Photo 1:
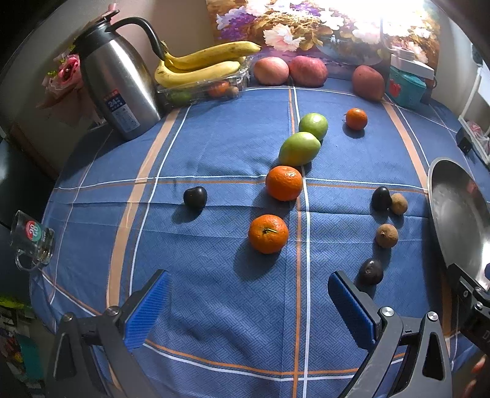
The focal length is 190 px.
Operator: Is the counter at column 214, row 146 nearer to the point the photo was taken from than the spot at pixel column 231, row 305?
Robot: no
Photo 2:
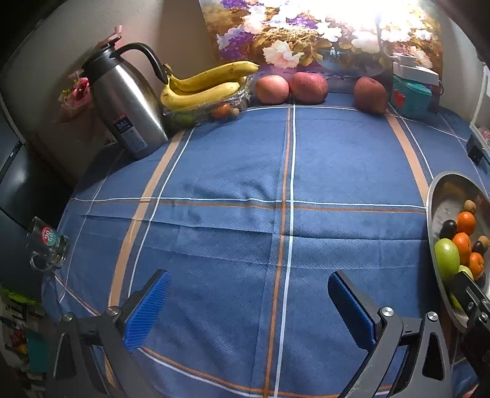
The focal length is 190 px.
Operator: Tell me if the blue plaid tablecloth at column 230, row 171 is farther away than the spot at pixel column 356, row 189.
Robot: yes
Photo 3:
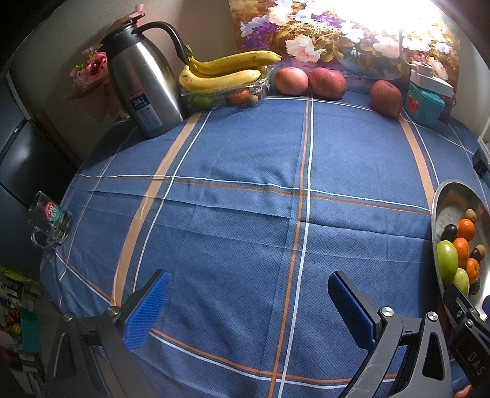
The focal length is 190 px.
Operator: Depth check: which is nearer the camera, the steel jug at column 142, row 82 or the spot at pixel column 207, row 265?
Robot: the spot at pixel column 207, row 265
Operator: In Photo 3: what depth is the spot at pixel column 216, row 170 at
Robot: about 25.8 cm
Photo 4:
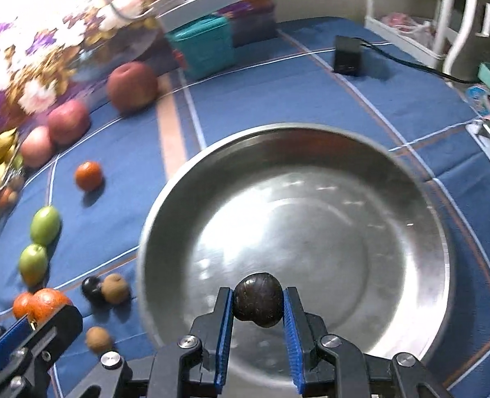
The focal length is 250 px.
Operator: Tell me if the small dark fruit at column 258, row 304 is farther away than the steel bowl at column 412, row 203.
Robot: no
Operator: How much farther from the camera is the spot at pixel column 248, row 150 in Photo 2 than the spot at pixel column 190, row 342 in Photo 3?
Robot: 11.5 cm
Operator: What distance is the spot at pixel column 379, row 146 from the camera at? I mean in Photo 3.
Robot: about 23.2 cm
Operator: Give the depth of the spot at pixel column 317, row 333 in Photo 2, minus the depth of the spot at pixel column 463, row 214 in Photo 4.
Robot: -3.1 cm
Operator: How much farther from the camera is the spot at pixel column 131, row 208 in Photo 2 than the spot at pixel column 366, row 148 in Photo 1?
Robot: 5.8 cm
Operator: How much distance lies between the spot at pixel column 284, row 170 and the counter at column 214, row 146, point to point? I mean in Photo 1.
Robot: about 11.9 cm
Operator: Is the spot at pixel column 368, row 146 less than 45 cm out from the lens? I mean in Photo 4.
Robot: yes
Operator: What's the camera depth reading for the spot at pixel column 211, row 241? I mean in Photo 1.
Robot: about 19.4 cm
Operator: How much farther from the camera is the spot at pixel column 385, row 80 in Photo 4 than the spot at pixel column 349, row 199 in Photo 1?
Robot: 9.3 cm
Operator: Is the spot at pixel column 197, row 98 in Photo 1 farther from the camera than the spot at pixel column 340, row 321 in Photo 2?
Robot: yes
